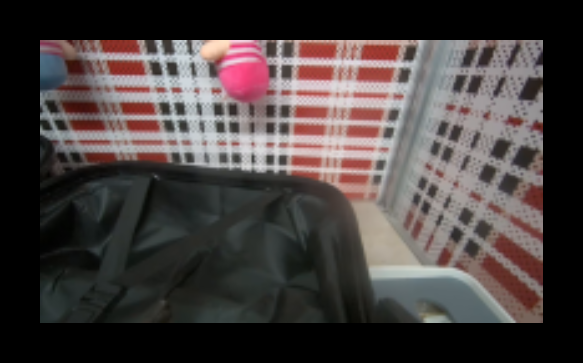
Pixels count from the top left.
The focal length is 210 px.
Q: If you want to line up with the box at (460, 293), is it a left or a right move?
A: Right.
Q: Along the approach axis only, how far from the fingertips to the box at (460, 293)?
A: 0.103 metres.
